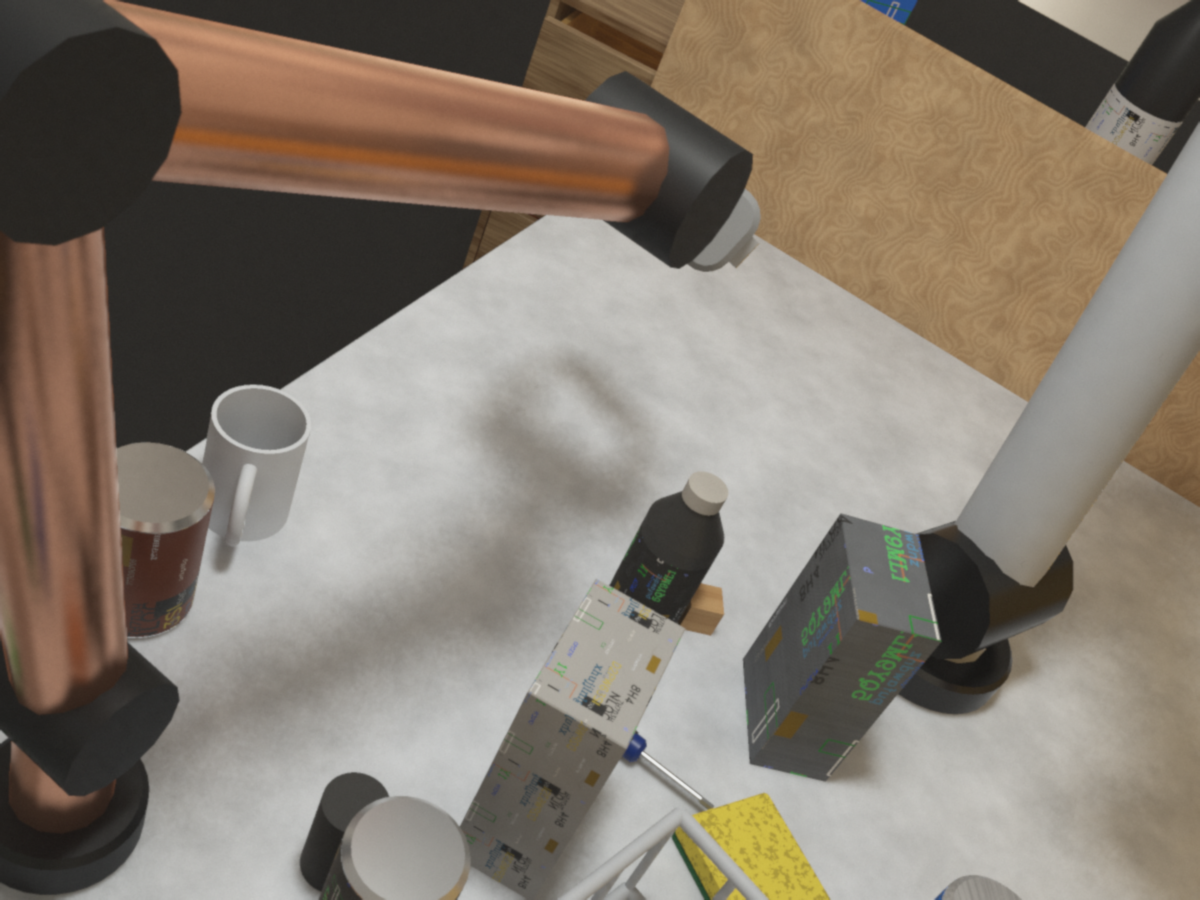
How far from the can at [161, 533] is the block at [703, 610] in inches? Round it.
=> 16 in
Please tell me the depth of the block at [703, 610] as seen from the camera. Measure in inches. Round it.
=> 38 in
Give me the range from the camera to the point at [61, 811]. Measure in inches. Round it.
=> 26 in
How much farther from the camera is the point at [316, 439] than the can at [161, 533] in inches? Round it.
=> 10 in
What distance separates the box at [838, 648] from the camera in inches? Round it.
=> 32 in
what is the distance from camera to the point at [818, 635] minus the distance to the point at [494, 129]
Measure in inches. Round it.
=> 14 in
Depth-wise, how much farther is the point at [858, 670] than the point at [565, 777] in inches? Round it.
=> 5 in
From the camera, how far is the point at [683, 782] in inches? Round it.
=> 34 in
